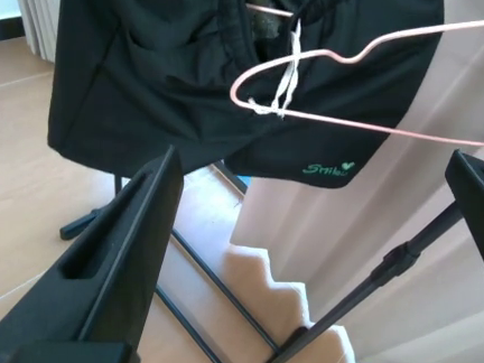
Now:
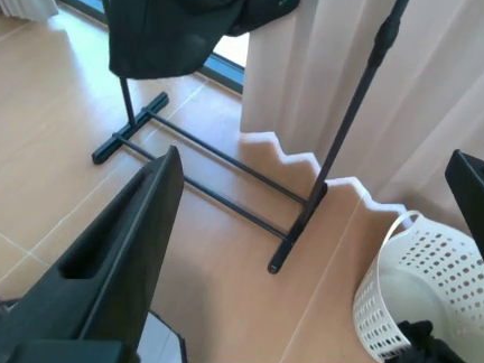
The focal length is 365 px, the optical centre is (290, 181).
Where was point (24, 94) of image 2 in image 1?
[23, 141]
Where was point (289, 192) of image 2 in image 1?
[262, 329]
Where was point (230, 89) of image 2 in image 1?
[235, 186]
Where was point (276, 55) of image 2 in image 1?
[284, 184]
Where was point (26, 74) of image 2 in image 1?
[35, 121]
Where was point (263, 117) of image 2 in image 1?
[259, 233]
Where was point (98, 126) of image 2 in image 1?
[83, 194]
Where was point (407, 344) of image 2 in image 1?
out of view
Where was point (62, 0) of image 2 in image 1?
hidden
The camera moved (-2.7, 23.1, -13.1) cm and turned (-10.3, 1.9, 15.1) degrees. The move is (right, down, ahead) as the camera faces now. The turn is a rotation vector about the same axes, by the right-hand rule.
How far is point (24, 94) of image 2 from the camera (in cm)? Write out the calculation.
In image 1: (23, 141)
Lens distortion: too large to triangulate
Estimated depth ≈ 140.8 cm
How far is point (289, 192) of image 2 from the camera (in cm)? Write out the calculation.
In image 1: (262, 329)
Lens distortion: small
Without the rotation = (262, 329) rotated by (10.3, -1.9, -15.1) degrees = (281, 261)
Shift in y = 261 - 192 = 69 px
Pixels from centre = 261 - 181 = 80 px
Depth = (focal length * move down - pixels from centre * move ahead) / shift = (365 * 23.1 - 80 * (-13.1)) / 69 = (8431.5 - (-1048)) / 69 = 9479.5 / 69 = 137.4 cm
